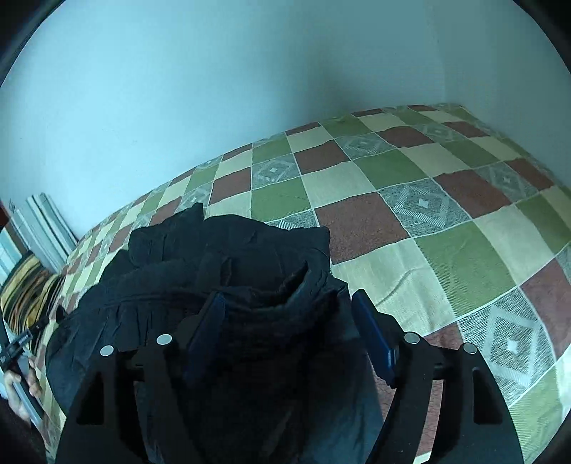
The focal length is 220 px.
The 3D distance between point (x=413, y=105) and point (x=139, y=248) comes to 33 inches.
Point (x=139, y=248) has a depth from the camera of 14 inches.
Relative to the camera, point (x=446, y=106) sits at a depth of 19 inches.
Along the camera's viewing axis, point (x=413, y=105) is 21 inches out.
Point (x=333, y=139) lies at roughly 18 inches from the camera.
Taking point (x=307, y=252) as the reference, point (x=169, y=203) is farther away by 12 inches.
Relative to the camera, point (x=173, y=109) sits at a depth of 21 inches.
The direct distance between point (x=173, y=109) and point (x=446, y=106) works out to 35 inches.
